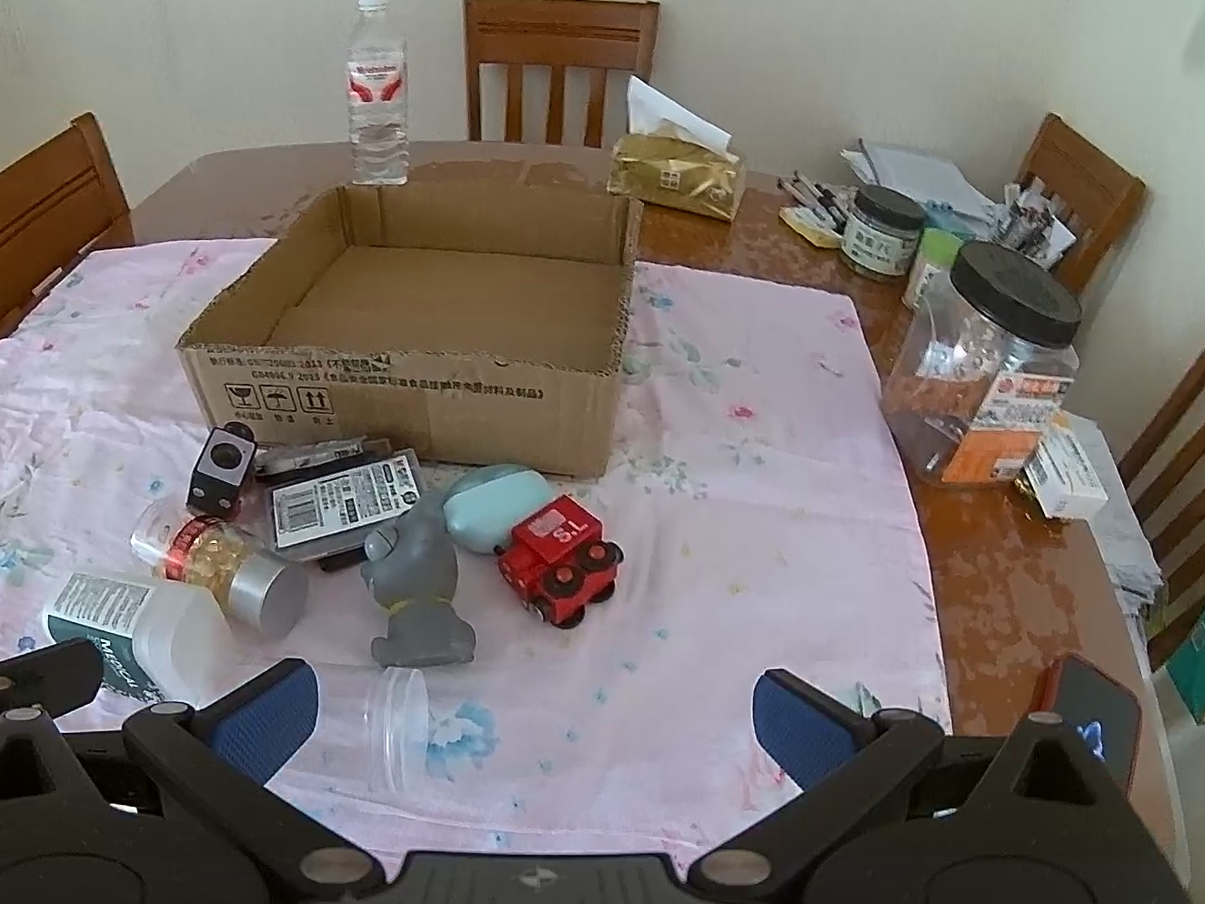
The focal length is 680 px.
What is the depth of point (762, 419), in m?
0.421
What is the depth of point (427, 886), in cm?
5.3
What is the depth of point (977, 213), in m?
0.988
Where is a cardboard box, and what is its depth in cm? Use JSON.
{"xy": [456, 317], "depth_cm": 46.4}
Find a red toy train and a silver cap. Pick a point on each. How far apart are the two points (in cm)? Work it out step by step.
Red toy train: pixel (557, 564), depth ~ 31.3 cm
Silver cap: pixel (269, 588), depth ~ 28.3 cm
Gap across the image ~ 12.8 cm
Depth gap = 31.3 - 28.3 = 3.0 cm
Total distance = sqrt(gap across the image**2 + depth gap**2) = sqrt(12.8**2 + 3.0**2) = 13.1 cm
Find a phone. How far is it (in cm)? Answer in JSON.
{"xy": [1072, 687], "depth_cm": 27.9}
